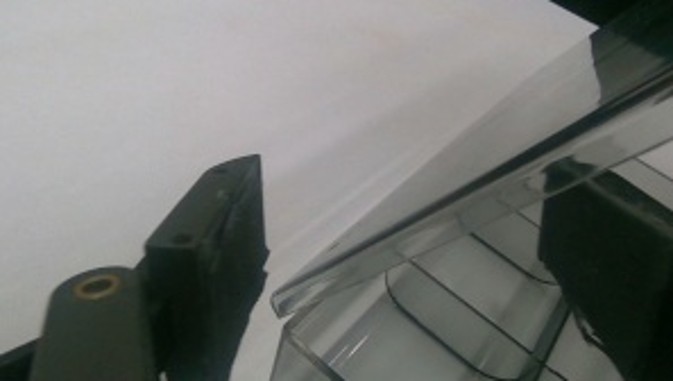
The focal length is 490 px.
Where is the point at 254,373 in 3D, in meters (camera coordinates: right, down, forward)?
(-0.026, 0.059, 0.159)

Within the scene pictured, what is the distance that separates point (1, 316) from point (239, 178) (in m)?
0.112

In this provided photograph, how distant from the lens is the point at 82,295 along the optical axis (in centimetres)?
6.6

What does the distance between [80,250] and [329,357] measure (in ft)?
0.312

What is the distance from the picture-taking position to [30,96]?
0.225m

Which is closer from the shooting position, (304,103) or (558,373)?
(558,373)

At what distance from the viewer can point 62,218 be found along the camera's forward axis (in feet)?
0.603

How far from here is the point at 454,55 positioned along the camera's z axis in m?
0.352

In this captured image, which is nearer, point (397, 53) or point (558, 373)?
point (558, 373)

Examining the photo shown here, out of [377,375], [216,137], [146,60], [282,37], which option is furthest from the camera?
[282,37]

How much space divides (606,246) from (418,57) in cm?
27.7

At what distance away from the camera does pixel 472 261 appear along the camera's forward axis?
0.212 meters

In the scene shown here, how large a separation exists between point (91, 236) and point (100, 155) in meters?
0.044

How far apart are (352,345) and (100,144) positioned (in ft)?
0.448

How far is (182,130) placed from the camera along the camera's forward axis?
0.762 feet

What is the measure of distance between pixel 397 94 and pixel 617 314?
0.776 ft

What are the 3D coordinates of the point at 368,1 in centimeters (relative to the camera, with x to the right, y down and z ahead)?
(2.5, -14.8, 38.2)

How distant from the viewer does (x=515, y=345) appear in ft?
0.611

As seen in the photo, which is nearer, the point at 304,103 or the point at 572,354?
the point at 572,354

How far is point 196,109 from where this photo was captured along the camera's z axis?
0.244m

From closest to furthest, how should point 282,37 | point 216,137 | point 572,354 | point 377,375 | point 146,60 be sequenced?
point 377,375 → point 572,354 → point 216,137 → point 146,60 → point 282,37

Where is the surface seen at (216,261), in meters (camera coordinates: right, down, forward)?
(-0.018, 0.011, 0.075)

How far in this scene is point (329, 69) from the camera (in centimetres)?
30.0
